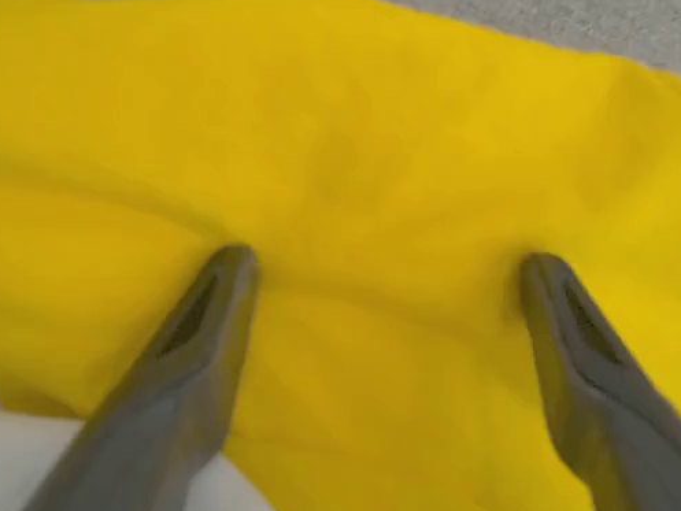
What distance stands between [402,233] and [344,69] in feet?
0.090

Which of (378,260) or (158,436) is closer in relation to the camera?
(158,436)

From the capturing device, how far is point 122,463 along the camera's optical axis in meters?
0.073

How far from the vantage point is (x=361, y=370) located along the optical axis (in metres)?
0.107

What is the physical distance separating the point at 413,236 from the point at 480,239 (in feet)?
0.037

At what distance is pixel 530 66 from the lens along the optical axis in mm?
108

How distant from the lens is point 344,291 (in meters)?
0.109

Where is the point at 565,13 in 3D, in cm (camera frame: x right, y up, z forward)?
(3.9, 4.2, 11.4)

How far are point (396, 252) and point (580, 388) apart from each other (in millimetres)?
36

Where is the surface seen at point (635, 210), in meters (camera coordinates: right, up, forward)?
(0.048, 0.007, 0.108)

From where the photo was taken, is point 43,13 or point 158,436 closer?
point 158,436

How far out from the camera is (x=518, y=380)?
4.24 inches

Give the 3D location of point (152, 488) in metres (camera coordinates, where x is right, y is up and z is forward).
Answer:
(-0.019, -0.024, 0.073)

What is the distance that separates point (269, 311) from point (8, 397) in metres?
0.040

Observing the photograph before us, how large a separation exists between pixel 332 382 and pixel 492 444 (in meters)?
0.026

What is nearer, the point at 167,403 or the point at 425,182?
the point at 167,403

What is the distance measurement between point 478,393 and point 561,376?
0.022m

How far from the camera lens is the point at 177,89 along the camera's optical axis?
3.98 inches

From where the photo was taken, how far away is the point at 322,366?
107mm

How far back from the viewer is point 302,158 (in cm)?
10.4

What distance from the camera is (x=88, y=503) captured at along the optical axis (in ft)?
0.225
